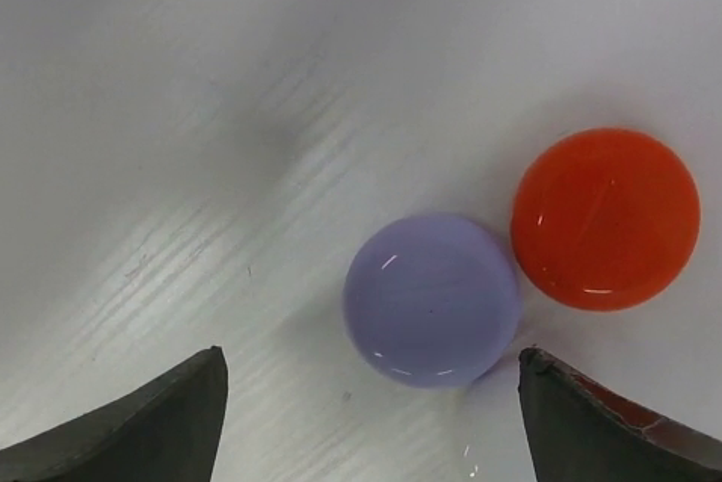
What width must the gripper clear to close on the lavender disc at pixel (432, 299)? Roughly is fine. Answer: Something like 5 cm.
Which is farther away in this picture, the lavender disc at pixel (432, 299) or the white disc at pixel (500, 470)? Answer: It's the white disc.
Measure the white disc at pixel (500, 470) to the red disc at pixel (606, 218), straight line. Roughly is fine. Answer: Close to 8 cm.
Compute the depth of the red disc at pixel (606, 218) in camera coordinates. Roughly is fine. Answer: 15 cm from the camera.
